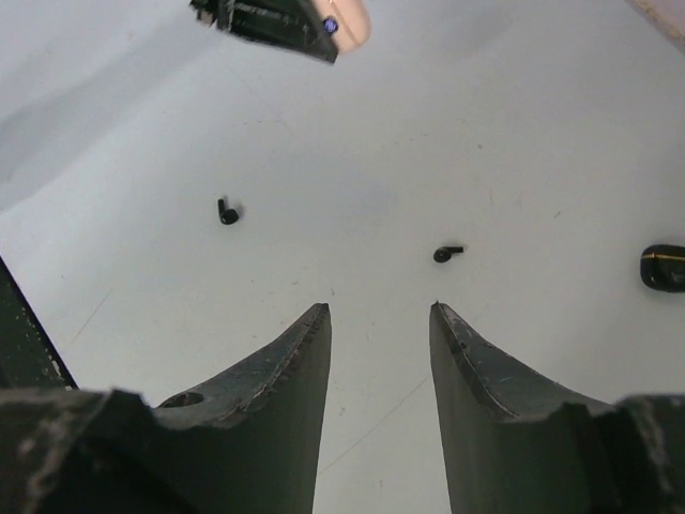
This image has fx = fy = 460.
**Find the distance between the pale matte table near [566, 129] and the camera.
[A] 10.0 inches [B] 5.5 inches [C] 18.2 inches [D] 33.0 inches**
C

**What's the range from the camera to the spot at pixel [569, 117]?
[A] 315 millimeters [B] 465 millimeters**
B

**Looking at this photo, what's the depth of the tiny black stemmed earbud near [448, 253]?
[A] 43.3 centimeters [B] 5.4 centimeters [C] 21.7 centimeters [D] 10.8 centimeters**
A

